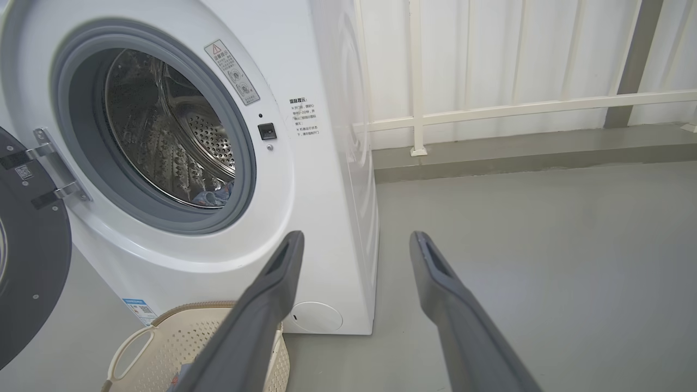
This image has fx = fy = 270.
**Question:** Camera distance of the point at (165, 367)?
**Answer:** About 508 mm from the camera.

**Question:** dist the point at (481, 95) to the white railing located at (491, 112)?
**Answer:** Somewhere around 86 mm.

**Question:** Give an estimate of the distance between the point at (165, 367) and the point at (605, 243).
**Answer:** Best guess: 1062 mm.

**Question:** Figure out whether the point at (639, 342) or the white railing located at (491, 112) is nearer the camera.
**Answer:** Closer: the point at (639, 342)

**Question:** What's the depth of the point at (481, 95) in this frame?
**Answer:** That's 1112 mm.

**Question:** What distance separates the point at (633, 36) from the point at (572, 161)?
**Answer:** Close to 490 mm.

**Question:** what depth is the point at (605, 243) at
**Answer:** It's roughly 688 mm from the lens.

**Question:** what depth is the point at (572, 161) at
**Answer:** 1033 mm.

